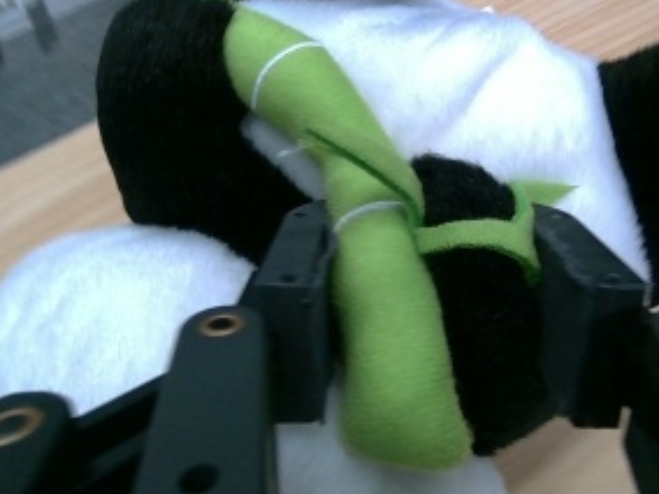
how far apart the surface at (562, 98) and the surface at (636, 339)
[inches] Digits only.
2.5
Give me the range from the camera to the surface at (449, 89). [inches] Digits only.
4.5
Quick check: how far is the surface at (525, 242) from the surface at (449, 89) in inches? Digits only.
1.8
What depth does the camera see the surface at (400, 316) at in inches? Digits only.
3.1
